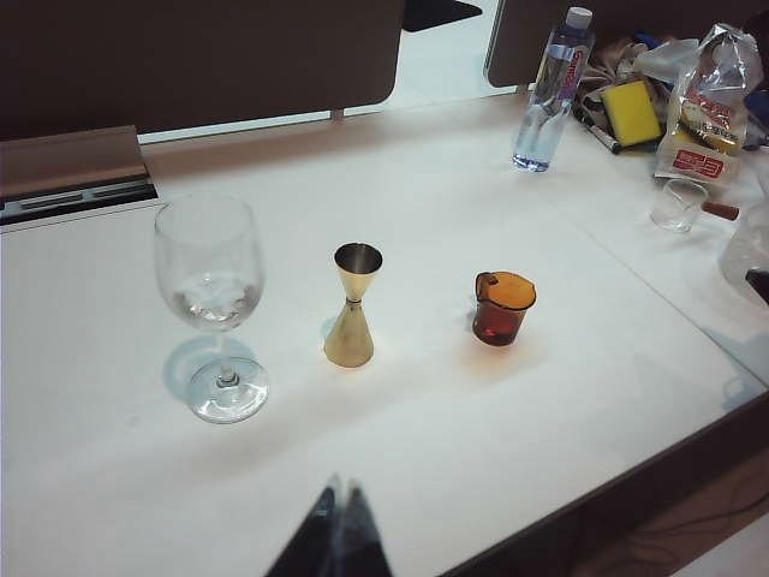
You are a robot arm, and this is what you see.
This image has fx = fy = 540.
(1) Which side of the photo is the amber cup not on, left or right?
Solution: left
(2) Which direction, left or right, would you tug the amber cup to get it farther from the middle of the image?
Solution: right
